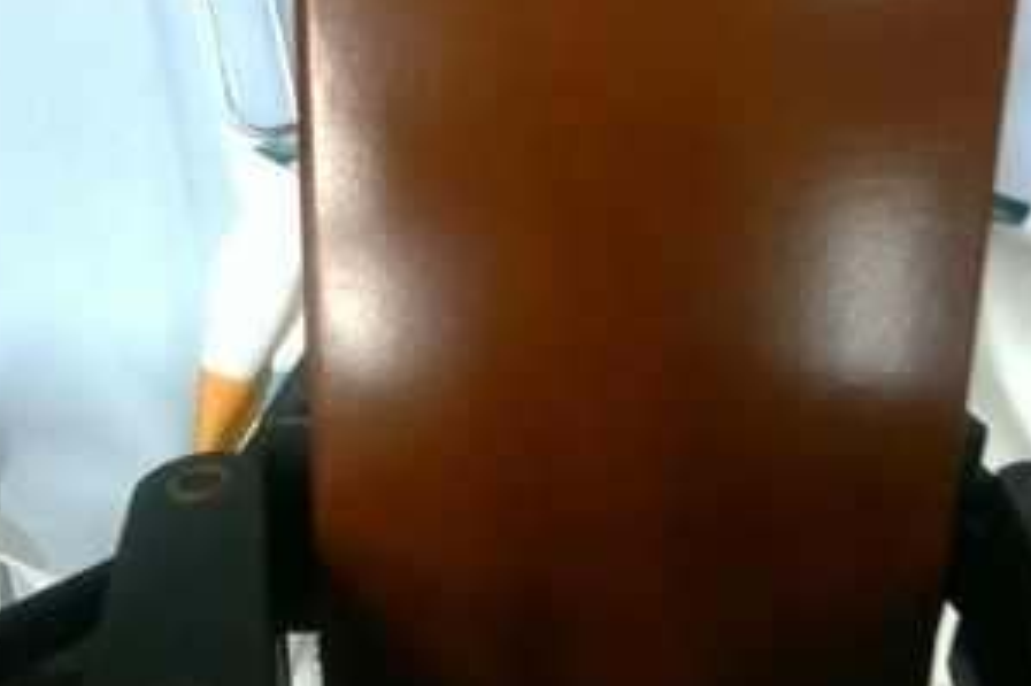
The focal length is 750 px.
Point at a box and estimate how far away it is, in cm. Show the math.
Position in the image: (643, 298)
Opposite edges: (312, 317), (974, 317)
Span in pixels = 974 - 312 = 662 px
Physical span ≈ 5.9 cm
Distance from the camera = focal length · physical span / span in pixels = 750 · 5.9 / 662 = 6.7 cm
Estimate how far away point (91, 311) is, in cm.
24.7
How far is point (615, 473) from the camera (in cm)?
7.0
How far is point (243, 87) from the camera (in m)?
0.256
